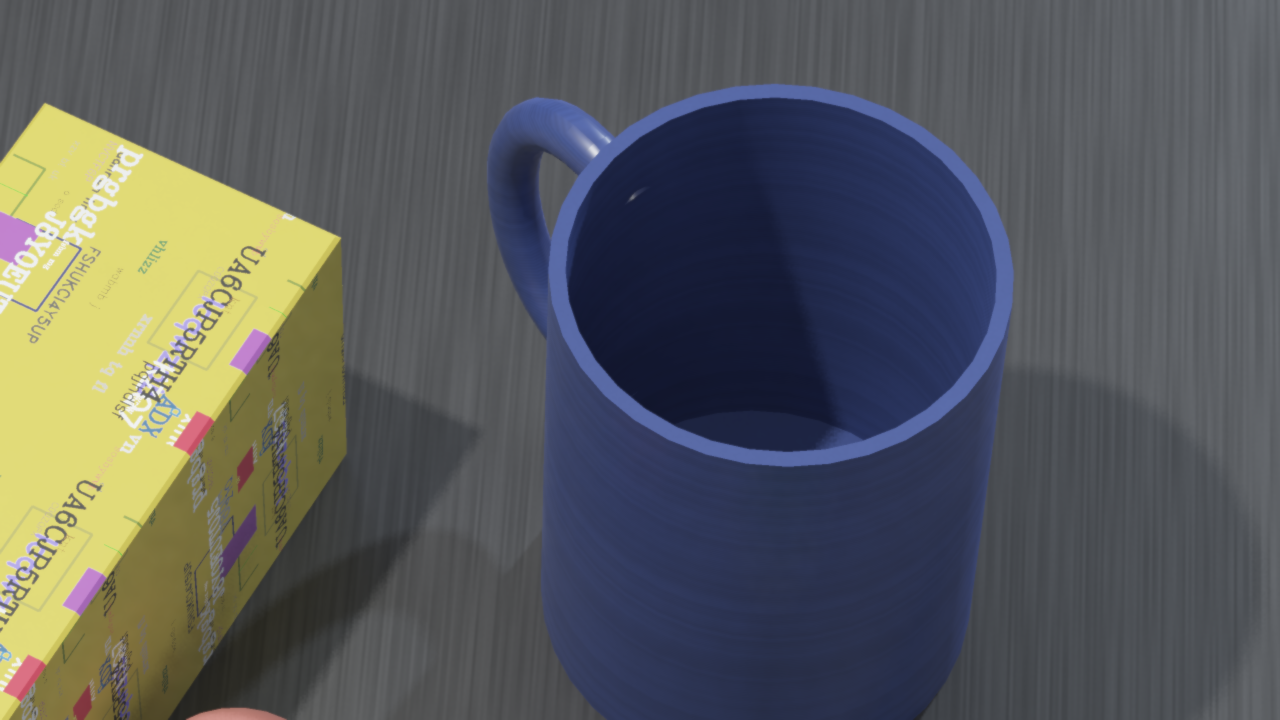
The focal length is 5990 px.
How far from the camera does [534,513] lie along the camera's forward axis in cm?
115.5

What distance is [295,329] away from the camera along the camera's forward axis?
3.602 feet

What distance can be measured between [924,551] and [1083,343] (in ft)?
0.377

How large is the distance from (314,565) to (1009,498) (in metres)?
0.135

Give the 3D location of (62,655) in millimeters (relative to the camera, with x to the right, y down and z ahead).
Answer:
(-102, 52, 1053)

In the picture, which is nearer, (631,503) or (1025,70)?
(631,503)

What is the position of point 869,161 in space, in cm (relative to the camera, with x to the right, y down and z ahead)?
(4.2, -3.6, 108.9)

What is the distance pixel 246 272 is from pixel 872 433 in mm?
136

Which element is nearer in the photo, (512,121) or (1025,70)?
(512,121)

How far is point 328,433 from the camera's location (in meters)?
1.144

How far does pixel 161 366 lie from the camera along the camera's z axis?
42.61 inches

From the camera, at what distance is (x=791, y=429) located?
116.2 centimetres

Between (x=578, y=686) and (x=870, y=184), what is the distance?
114 mm

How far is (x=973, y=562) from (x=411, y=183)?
154 mm

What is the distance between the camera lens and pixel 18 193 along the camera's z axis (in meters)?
1.103

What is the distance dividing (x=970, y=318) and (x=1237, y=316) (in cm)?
11.0

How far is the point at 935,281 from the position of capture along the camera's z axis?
3.613 ft

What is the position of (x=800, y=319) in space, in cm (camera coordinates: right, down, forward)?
(3.0, -0.8, 113.7)

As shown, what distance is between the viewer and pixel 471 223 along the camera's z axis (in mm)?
1192

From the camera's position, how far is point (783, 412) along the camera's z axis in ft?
3.819

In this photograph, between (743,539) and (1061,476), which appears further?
(1061,476)
